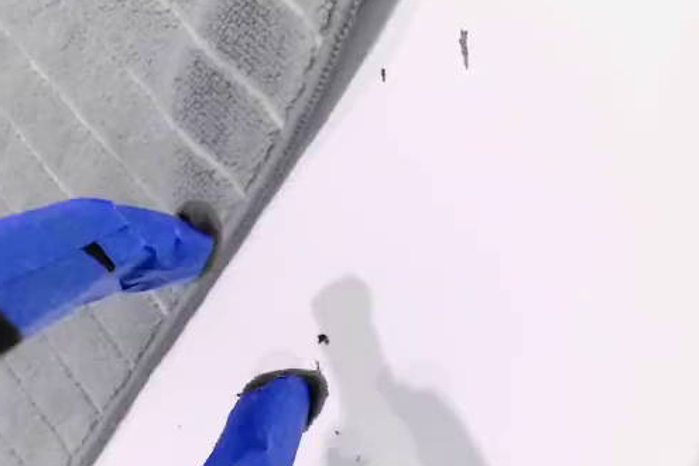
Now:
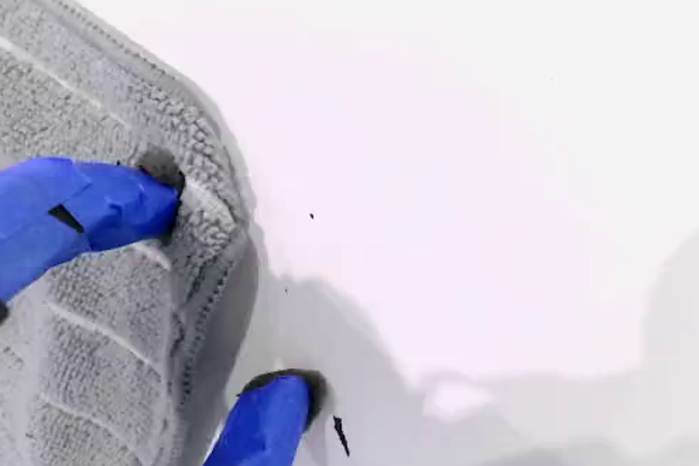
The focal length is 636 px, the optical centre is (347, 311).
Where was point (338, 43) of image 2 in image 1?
out of view
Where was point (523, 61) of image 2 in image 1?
out of view
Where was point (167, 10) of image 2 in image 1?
out of view
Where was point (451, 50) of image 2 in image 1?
out of view
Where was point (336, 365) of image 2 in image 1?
[483, 18]
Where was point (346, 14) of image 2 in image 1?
out of view
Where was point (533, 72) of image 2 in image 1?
out of view
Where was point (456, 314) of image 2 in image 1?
out of view
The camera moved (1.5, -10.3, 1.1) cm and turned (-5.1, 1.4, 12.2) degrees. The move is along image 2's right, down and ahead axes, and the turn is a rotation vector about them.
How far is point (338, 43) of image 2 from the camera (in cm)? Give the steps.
In image 1: out of view, so can't triangulate
Depth: about 12.5 cm
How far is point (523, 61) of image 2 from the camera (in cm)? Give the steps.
In image 1: out of view, so can't triangulate
Depth: about 11.4 cm
